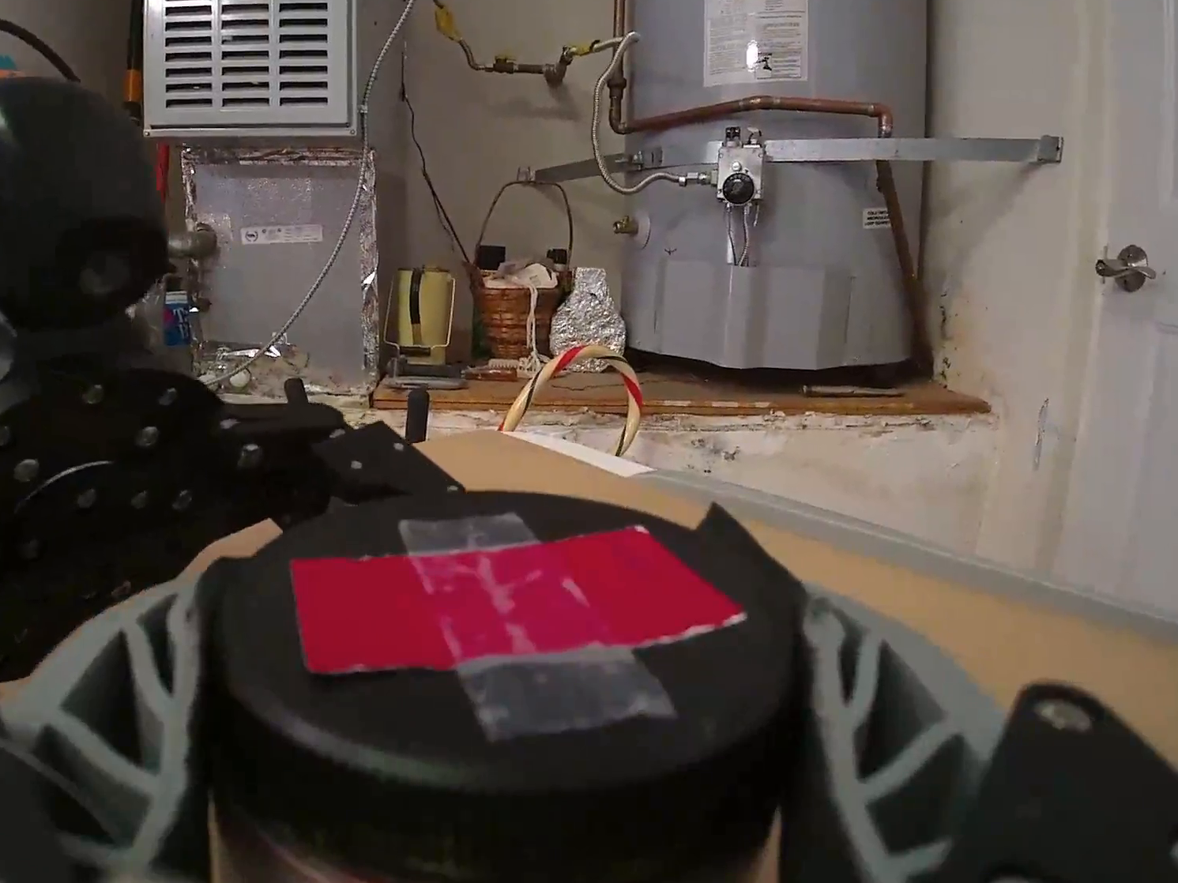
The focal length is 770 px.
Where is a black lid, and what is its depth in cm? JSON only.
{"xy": [380, 774], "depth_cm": 7.0}
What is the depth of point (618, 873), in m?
0.072
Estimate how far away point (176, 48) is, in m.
1.214
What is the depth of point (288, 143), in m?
1.310
